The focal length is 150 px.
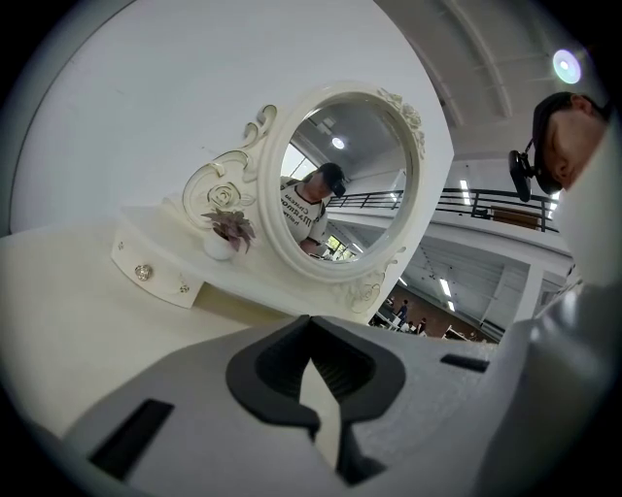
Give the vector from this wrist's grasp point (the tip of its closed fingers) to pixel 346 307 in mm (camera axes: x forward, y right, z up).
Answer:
(357, 110, -159)

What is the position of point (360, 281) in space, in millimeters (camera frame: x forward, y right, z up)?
(459, 158, -120)

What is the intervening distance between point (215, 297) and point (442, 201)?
4159 millimetres

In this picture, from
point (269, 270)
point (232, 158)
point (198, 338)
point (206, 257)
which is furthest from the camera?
point (269, 270)

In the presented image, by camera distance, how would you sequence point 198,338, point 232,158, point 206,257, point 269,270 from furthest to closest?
1. point 269,270
2. point 232,158
3. point 206,257
4. point 198,338

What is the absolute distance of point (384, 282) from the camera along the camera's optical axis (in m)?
0.52

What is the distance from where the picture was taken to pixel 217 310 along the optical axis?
246 mm

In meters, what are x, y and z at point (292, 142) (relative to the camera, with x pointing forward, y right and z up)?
(0.301, -0.046, 0.240)

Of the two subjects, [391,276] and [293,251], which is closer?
[293,251]

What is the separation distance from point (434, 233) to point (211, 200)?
3.38 m

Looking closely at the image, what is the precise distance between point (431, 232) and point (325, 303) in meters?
3.14

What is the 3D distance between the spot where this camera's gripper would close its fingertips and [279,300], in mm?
189

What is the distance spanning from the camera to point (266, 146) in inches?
10.46

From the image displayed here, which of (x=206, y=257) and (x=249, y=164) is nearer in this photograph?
(x=206, y=257)

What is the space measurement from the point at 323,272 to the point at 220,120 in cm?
43.7

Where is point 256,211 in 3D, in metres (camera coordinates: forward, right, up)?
(0.299, -0.119, 0.072)

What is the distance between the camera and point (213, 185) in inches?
9.71

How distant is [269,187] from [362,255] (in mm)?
341

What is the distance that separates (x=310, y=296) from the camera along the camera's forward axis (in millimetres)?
406

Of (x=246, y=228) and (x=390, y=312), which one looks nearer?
(x=246, y=228)

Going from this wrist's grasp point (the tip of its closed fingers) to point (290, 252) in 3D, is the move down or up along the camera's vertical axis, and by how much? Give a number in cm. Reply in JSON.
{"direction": "up", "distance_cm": 3.4}

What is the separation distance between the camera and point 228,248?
0.23m

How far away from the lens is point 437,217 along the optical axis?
2.39 m

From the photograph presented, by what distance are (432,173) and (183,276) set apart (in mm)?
902

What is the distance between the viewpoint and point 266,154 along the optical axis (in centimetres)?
27.0

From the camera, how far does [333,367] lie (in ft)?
0.25

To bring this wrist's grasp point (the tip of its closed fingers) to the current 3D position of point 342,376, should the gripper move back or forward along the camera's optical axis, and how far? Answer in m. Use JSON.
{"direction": "back", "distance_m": 0.042}
